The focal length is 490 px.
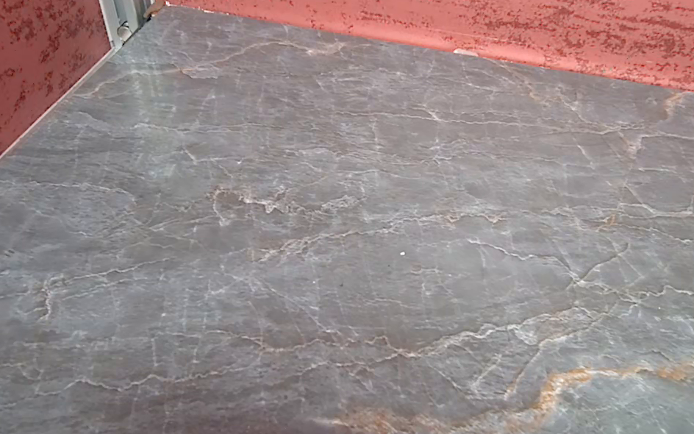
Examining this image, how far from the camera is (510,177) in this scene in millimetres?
307

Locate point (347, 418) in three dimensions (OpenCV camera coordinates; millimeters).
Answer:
(0, 75, 203)

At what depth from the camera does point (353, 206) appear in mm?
283

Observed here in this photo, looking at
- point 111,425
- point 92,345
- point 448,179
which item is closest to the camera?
point 111,425

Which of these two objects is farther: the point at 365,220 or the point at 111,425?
the point at 365,220

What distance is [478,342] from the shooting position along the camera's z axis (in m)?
0.230

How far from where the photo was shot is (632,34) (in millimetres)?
401

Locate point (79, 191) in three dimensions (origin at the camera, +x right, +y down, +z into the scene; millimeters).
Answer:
(-147, -14, 278)

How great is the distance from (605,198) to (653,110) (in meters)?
0.119

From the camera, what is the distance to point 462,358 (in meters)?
0.223

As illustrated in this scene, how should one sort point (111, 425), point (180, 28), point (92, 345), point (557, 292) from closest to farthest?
point (111, 425)
point (92, 345)
point (557, 292)
point (180, 28)

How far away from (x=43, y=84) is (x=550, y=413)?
0.412 m

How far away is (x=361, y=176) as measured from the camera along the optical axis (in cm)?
30.0

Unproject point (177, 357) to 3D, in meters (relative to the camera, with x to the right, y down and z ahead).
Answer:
(-0.072, 0.055, 0.217)

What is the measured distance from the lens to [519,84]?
0.381 meters

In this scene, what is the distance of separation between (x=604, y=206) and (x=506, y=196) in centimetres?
5.9

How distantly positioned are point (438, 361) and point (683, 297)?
13.7cm

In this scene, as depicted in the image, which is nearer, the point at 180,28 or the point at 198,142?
the point at 198,142

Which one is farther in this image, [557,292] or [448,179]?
[448,179]

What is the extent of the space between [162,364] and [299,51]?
0.850 feet

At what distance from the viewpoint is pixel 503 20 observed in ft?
1.369

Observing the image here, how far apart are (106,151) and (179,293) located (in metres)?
0.116

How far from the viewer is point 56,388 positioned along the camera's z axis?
0.205 metres
